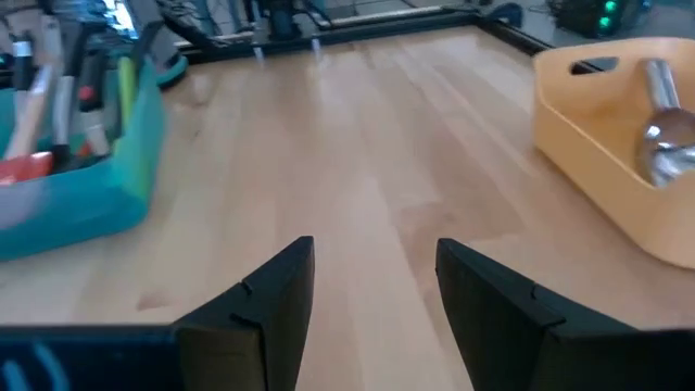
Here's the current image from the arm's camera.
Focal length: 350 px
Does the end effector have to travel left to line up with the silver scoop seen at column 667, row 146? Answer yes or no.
No

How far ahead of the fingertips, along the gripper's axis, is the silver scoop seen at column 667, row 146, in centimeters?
15.6 centimeters

